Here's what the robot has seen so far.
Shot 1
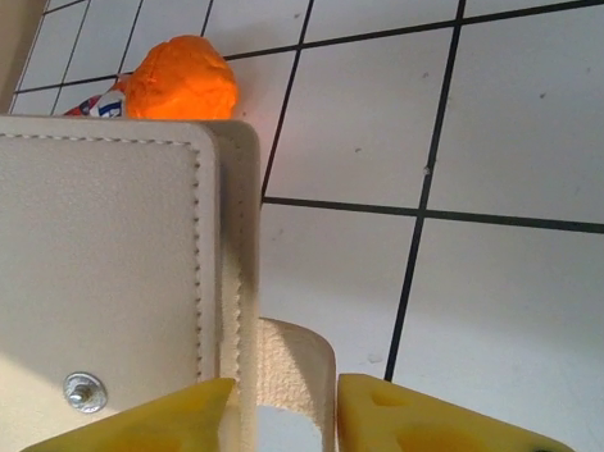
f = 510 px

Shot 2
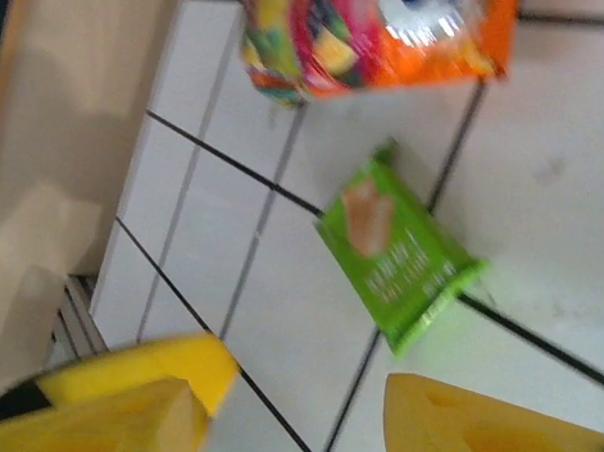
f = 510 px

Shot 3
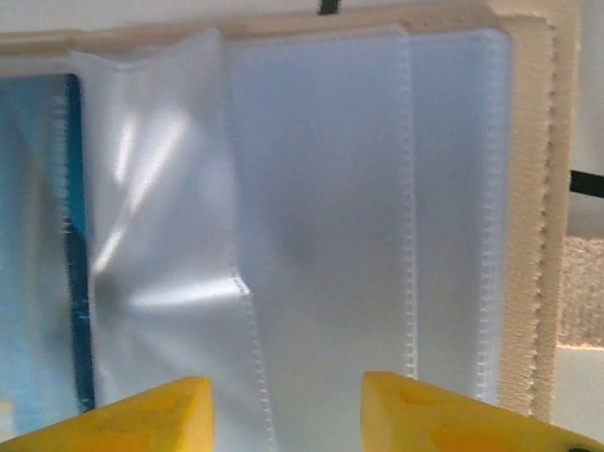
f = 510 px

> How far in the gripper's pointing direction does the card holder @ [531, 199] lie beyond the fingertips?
Roughly 0.016 m
